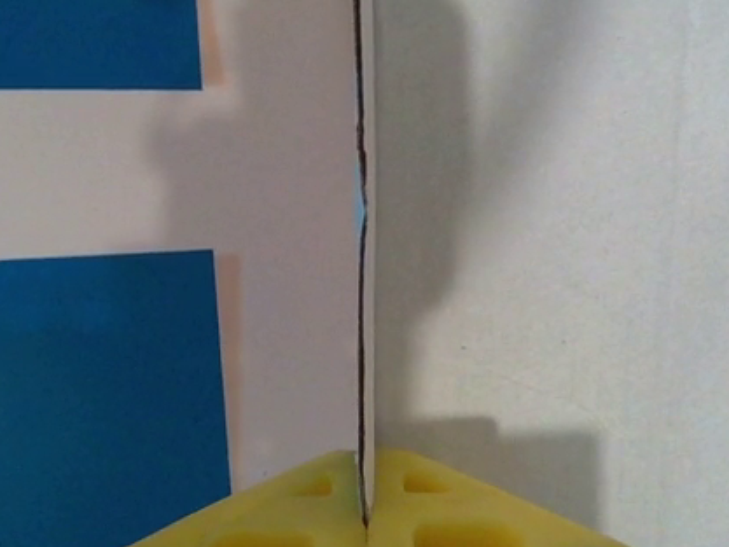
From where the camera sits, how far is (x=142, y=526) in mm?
396

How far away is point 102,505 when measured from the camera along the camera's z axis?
0.389 meters

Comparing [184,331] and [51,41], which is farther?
[51,41]

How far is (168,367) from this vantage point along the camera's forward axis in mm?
422

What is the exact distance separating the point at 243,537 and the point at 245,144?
43.3 cm

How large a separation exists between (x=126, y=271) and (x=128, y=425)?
9.5 cm

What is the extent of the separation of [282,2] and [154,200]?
7.79 inches

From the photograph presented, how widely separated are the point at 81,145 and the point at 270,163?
0.127 m

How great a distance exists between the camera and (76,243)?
0.434 meters

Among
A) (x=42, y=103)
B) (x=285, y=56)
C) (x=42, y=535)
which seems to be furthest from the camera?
(x=285, y=56)

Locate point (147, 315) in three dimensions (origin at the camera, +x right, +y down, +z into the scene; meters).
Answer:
(-0.135, 0.026, 0.429)

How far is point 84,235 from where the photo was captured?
0.437 metres

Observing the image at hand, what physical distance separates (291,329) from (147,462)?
11.6 centimetres

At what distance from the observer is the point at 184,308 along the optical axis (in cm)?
43.6

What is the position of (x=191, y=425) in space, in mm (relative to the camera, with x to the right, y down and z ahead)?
(-103, 90, 413)

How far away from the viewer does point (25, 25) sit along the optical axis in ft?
1.563

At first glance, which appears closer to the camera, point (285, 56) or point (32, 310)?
point (32, 310)

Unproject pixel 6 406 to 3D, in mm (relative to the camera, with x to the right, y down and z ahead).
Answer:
(-205, 76, 394)

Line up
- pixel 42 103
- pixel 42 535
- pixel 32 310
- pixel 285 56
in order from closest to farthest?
pixel 42 535
pixel 32 310
pixel 42 103
pixel 285 56

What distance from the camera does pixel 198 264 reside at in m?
0.447

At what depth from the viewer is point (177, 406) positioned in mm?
415

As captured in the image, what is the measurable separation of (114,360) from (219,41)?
24.9 cm

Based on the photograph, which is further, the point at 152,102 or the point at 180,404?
the point at 152,102
